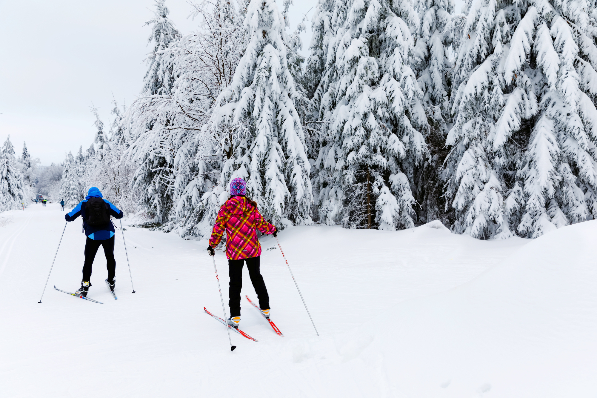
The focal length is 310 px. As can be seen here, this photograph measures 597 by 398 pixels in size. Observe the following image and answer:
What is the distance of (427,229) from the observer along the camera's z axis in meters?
9.12

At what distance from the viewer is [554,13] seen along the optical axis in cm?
862

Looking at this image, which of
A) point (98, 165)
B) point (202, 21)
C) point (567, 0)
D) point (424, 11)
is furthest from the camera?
point (98, 165)

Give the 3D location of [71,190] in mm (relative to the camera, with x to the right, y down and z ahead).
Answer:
(-40185, -1583, 54469)

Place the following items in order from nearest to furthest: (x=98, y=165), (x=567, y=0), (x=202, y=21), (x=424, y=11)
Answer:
1. (x=567, y=0)
2. (x=202, y=21)
3. (x=424, y=11)
4. (x=98, y=165)

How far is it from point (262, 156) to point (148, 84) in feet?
42.6

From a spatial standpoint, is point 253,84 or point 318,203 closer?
point 253,84

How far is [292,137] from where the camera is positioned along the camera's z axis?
1013 cm

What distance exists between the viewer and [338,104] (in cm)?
1138

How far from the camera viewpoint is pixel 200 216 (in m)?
13.5

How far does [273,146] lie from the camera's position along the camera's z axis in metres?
10.2

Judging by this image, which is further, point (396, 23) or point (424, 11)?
point (424, 11)

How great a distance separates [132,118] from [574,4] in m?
14.0

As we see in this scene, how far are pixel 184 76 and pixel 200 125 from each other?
1.75 m

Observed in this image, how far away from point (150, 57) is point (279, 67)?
467 inches

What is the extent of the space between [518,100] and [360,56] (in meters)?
4.97

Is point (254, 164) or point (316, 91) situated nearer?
point (254, 164)

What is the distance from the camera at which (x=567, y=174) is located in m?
8.53

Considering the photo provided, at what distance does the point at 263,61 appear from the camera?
376 inches

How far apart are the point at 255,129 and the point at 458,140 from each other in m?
6.93

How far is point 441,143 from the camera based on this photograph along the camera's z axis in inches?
481

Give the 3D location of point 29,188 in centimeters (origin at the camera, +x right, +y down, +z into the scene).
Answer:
(-6370, -240, 7294)

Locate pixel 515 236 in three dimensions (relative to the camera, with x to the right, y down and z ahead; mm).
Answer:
(6269, 1087, 8906)
